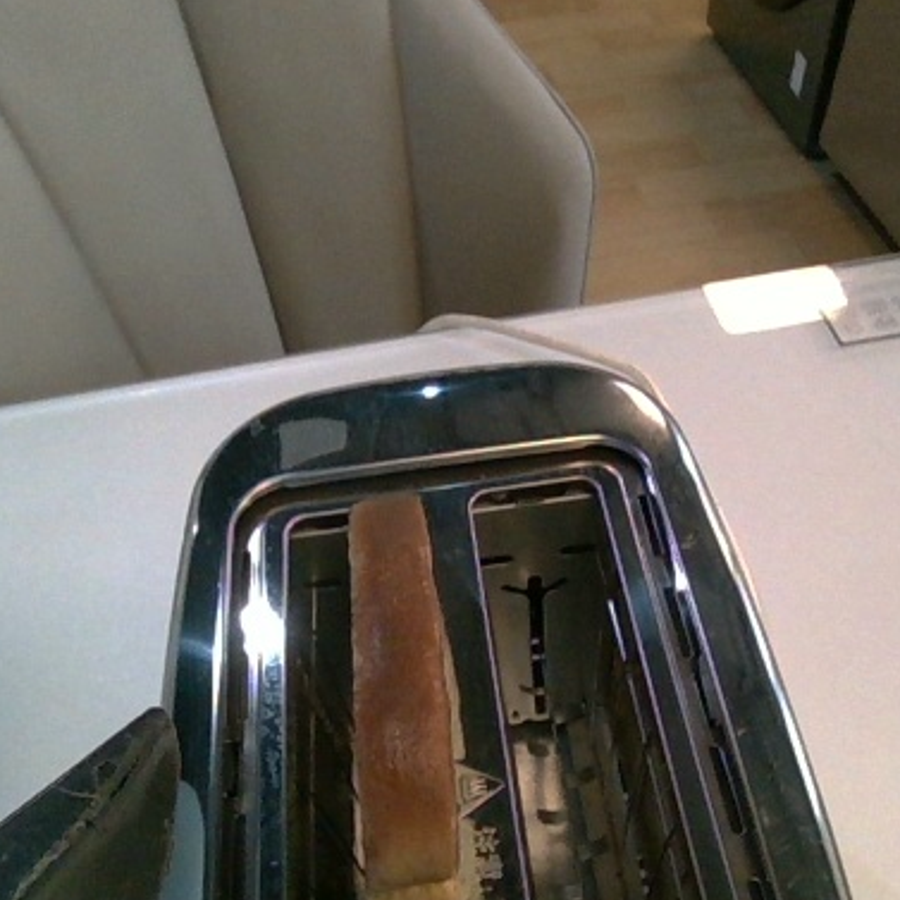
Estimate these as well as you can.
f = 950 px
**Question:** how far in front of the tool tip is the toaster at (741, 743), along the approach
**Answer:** 9 cm.

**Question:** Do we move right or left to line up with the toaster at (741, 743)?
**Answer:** Right.

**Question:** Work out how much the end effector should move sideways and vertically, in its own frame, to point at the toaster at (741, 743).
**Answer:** 5 cm right, then 8 cm down.

